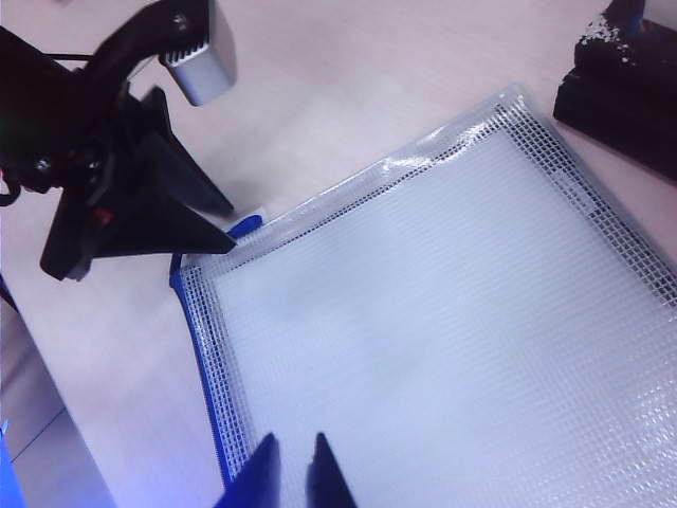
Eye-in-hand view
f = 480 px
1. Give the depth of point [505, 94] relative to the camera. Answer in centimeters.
29.0 cm
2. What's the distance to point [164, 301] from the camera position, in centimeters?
31.0 cm
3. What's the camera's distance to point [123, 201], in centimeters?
21.9 cm
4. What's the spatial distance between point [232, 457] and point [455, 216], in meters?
0.175 m
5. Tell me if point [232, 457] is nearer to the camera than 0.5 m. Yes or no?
Yes
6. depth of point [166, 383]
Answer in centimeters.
28.4 cm
